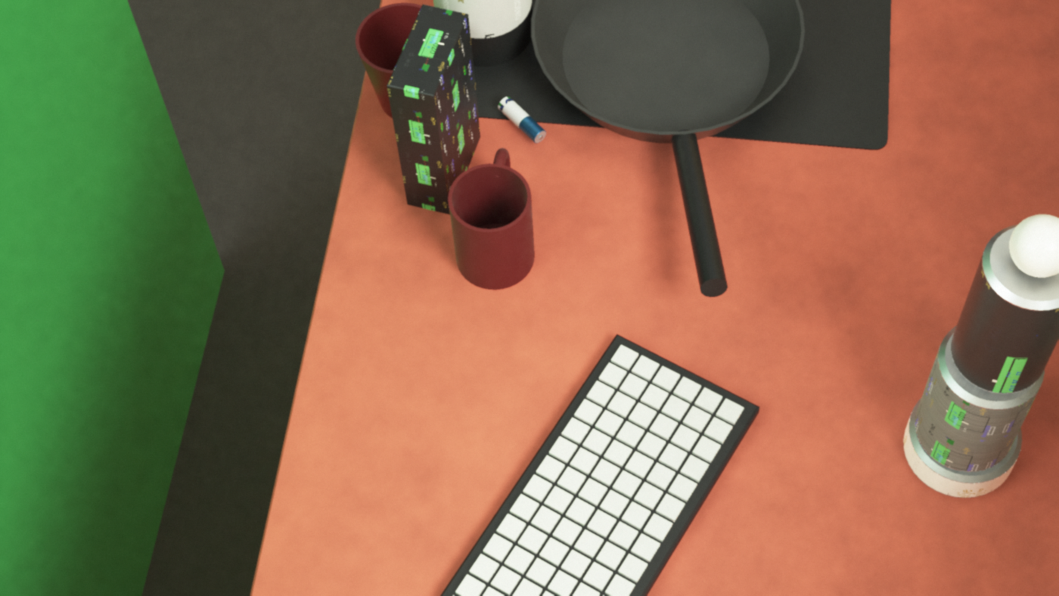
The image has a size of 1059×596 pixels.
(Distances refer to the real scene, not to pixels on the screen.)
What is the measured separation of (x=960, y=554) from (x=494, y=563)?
1.149 feet

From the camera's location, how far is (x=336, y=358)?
53.89 inches

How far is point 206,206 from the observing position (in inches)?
95.76

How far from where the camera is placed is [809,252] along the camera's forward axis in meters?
1.41

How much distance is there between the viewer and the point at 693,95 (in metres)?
1.49

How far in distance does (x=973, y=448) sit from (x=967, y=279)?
21.0 cm

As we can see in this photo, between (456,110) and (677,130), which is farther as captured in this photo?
(677,130)

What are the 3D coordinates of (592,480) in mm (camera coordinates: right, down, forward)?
(48, 140, 1286)

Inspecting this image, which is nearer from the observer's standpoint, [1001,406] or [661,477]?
[1001,406]

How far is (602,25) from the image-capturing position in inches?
60.32

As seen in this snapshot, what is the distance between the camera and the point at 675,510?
1271 mm

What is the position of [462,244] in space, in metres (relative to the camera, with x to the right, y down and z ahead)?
(-0.054, -0.043, 1.356)

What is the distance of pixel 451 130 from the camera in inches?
54.14

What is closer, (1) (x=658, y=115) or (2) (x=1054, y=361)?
(2) (x=1054, y=361)

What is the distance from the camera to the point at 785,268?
1398 mm

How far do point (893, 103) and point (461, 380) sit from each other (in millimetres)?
463

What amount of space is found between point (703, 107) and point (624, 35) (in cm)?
10.6

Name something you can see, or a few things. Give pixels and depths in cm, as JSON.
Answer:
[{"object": "can", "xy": [1006, 322], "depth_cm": 109.0}, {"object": "battery", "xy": [522, 119], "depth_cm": 146.8}]
